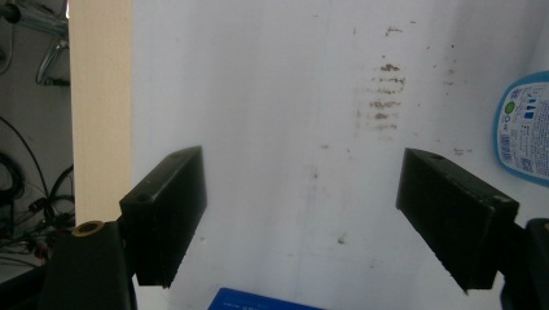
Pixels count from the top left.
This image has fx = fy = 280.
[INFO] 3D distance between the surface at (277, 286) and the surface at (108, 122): 28.2 centimeters
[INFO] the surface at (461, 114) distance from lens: 25.9 centimeters
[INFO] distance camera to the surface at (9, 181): 122.0 centimeters
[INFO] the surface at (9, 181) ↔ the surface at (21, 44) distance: 58.7 centimeters
